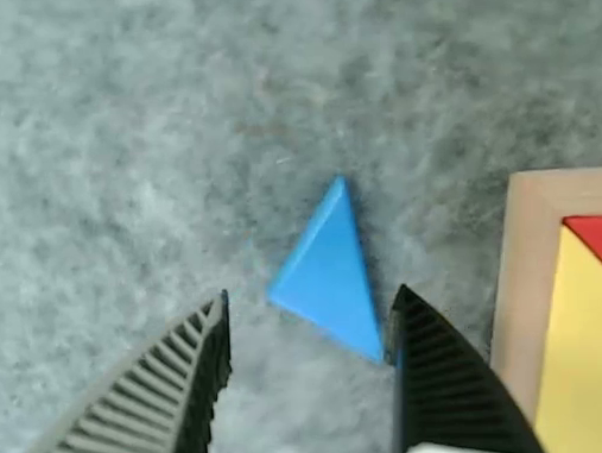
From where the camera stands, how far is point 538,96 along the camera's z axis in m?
0.121

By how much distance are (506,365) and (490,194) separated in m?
0.045

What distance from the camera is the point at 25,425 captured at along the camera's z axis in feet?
0.505

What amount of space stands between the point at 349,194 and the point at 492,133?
3.5 centimetres

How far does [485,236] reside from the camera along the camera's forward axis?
0.132 m

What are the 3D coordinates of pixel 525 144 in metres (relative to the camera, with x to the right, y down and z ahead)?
(0.051, -0.019, 0.124)

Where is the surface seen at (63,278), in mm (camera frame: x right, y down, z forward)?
(-62, 14, 138)

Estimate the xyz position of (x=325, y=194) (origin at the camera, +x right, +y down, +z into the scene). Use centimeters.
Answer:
(0.6, -0.8, 12.6)

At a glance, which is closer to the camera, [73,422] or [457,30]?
[73,422]

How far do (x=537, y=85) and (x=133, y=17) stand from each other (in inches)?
3.54

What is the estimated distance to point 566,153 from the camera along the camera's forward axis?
0.125 meters

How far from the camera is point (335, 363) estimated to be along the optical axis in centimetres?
14.5

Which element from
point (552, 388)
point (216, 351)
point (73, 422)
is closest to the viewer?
point (73, 422)

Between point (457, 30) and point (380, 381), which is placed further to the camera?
point (380, 381)

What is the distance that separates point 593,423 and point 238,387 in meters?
0.095

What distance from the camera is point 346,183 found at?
0.423 feet

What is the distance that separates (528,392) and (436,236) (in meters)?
0.049

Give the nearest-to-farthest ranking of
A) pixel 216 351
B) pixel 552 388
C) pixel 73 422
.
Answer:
pixel 73 422 → pixel 216 351 → pixel 552 388

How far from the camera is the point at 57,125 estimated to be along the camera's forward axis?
12.6cm

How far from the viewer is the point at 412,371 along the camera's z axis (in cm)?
9.7

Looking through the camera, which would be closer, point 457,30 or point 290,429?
point 457,30

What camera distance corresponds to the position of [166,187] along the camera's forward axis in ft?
0.427

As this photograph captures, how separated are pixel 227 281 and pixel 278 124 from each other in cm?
4.2
